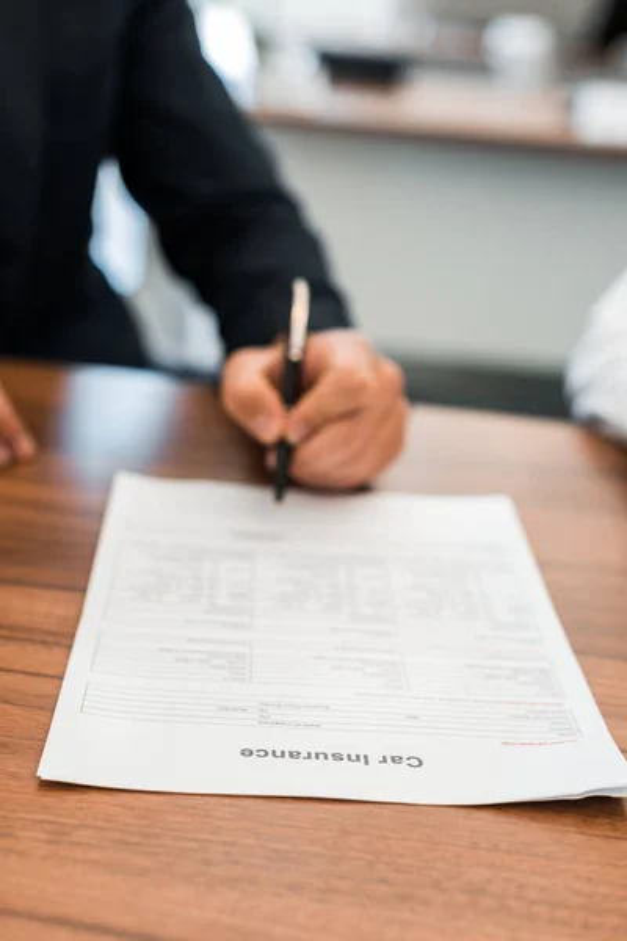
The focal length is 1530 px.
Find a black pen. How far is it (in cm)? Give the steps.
Location: (292, 377)
Edge pixels: (279, 502), (303, 281)
Size in the image = sqrt((303 - 279)**2 + (502 - 281)**2) = 222 px
Actual size ~ 12.5 cm
Distance from the camera = focal length * actual size / size in the image = 1530 * 12.5 / 222 = 86.1 cm
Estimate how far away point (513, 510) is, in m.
0.856
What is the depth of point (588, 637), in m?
0.749
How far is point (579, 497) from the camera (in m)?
0.881
